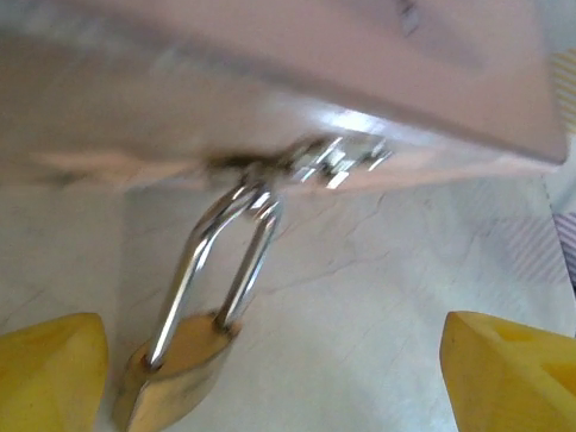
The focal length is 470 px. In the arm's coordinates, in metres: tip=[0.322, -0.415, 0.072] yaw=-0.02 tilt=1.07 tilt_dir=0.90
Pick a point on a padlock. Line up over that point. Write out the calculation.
Padlock: at (175, 381)
Where the gripper would land: (182, 335)
Error right in the picture ≈ -0.003 m
Error up in the picture ≈ -0.010 m
Picture right, in the arm's axes = (cos(yaw), sin(yaw)) = (cos(-0.02), sin(-0.02)) = (1.000, -0.020)
Picture up, in the arm's axes = (-sin(yaw), cos(yaw)) = (0.020, 1.000)
Move = error right * picture right + error up * picture up = -0.003 * (1.000, -0.020) + (-0.010) * (0.020, 1.000) = (-0.003, -0.010) m
Target = tip + move = (0.322, -0.415) + (-0.003, -0.010) = (0.319, -0.425) m
Length of the move = sqrt((-0.003)^2 + (-0.010)^2) = 0.010 m
Already lined up (within 0.02 m)? 0.010 < 0.02, so yes
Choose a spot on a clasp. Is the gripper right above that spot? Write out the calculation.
Clasp: at (306, 158)
Where the gripper would land: (182, 335)
Error right in the picture ≈ -0.018 m (as if seen from straight overhead; perspective puts the point's pixel right of the landing spot)
Error up in the picture ≈ 0.028 m
Picture right, in the arm's axes = (cos(yaw), sin(yaw)) = (cos(-0.02), sin(-0.02)) = (1.000, -0.020)
Picture up, in the arm's axes = (-sin(yaw), cos(yaw)) = (0.020, 1.000)
Move = error right * picture right + error up * picture up = -0.018 * (1.000, -0.020) + 0.028 * (0.020, 1.000) = (-0.017, 0.028) m
Target = tip + move = (0.322, -0.415) + (-0.017, 0.028) = (0.305, -0.387) m
Length of the move = sqrt((-0.017)^2 + 0.028^2) = 0.033 m
Lined up (within 0.02 m)? 0.033 >= 0.02, so no
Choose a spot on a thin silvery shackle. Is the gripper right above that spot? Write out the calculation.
Thin silvery shackle: at (223, 256)
Where the gripper would land: (182, 335)
Error right in the picture ≈ 0.030 m
Error up in the picture ≈ 0.023 m
Picture right, in the arm's axes = (cos(yaw), sin(yaw)) = (cos(-0.02), sin(-0.02)) = (1.000, -0.020)
Picture up, in the arm's axes = (-sin(yaw), cos(yaw)) = (0.020, 1.000)
Move = error right * picture right + error up * picture up = 0.030 * (1.000, -0.020) + 0.023 * (0.020, 1.000) = (0.030, 0.022) m
Target = tip + move = (0.322, -0.415) + (0.030, 0.022) = (0.352, -0.393) m
Length of the move = sqrt(0.030^2 + 0.022^2) = 0.037 m
Lined up (within 0.02 m)? 0.037 >= 0.02, so no
